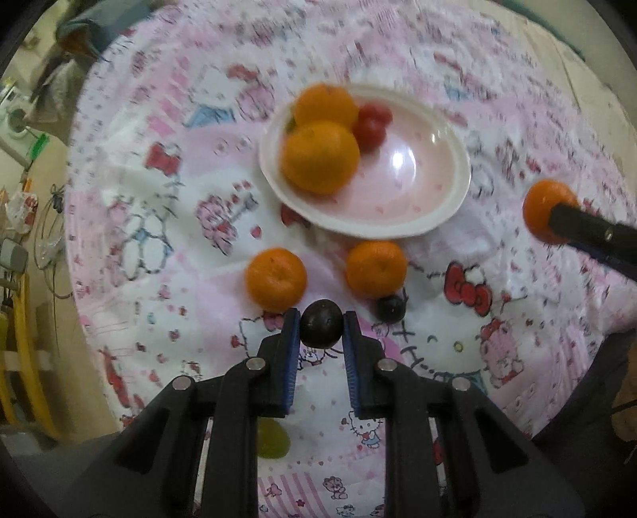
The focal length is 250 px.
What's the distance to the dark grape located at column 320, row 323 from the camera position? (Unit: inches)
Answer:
4.4 in
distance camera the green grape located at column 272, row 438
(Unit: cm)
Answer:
12.7 cm
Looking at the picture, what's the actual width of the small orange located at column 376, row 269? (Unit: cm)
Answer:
4.5 cm
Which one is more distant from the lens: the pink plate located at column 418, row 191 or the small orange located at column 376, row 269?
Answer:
the pink plate
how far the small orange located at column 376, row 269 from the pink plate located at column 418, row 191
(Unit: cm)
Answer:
9.8 cm
